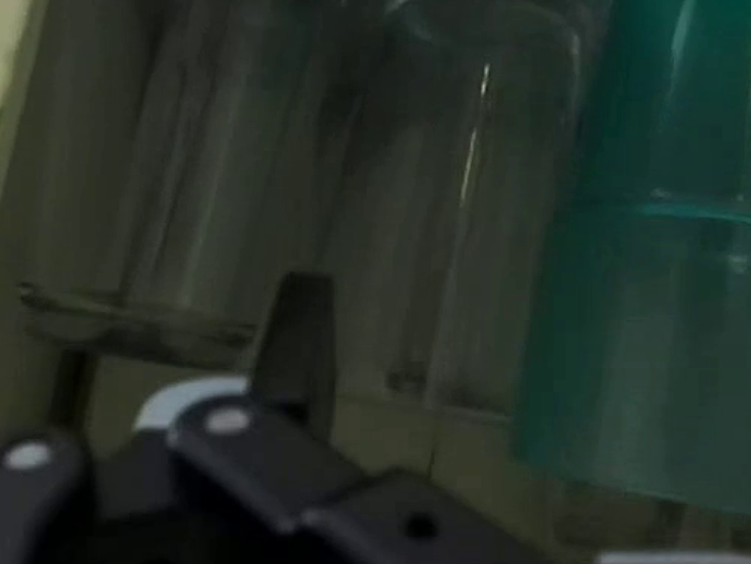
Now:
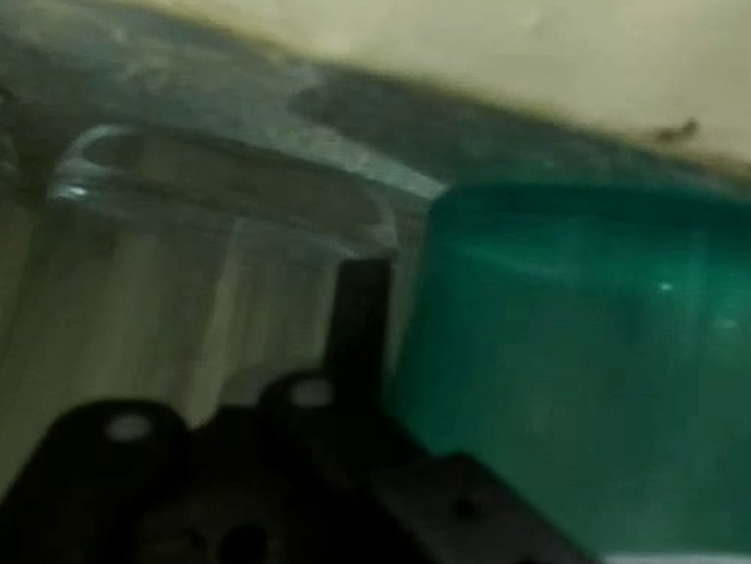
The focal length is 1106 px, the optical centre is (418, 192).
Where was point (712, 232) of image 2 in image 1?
out of view
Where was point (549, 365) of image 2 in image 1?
out of view
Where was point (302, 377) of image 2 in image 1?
on the gripper
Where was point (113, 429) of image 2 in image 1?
on the gripper
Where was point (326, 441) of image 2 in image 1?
on the gripper
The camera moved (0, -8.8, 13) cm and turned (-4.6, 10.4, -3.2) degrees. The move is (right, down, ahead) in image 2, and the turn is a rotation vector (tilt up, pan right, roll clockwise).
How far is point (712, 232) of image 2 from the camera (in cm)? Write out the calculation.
Match in image 1: out of view, so can't triangulate
Depth ≈ 13.2 cm
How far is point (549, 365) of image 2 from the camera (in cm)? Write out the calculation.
Match in image 1: out of view, so can't triangulate
Depth ≈ 13.5 cm
